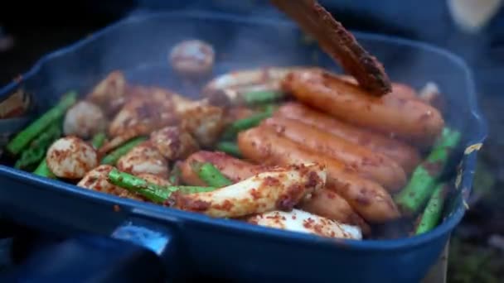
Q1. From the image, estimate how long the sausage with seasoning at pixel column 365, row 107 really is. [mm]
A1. Estimated 112 mm.

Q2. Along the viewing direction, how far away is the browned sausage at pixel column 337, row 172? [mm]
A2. 526 mm.

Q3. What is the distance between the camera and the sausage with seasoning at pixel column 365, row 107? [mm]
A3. It's 575 mm away.

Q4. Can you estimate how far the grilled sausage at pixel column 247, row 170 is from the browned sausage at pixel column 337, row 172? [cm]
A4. Straight line: 5.7 cm.

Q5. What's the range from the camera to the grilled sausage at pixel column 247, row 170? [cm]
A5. About 53.3 cm.

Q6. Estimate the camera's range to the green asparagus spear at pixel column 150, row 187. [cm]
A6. It's about 50.1 cm away.

